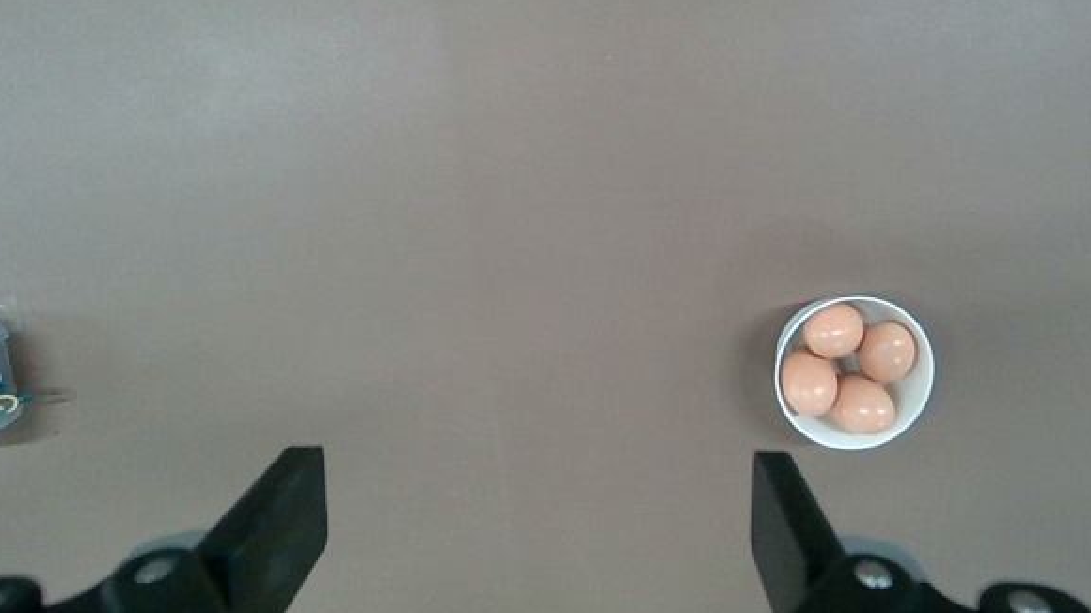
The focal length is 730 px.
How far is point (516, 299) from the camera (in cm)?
58.0
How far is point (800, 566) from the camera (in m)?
0.114
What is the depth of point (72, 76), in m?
0.565
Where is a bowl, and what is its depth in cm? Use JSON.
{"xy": [909, 392], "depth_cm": 54.2}
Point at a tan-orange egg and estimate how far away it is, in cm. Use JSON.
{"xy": [862, 410], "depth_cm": 52.6}
